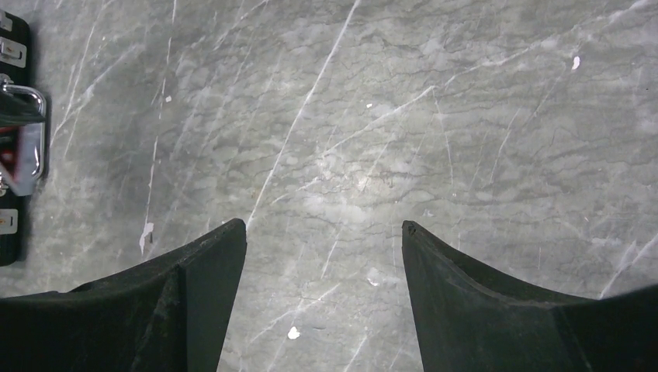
Please tell me the depth of the spot at pixel 265,104 as seen from the camera. Use cm. Leave out the unit. Answer: 28.1
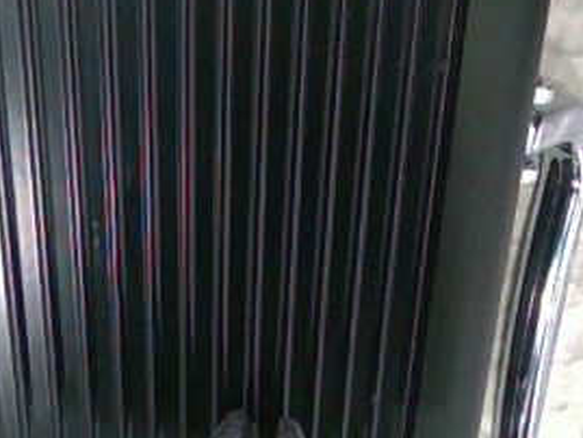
Please tell me the depth of the spot at pixel 5,423 as seen from the camera. Use cm. Leave out the unit. Answer: 16.1
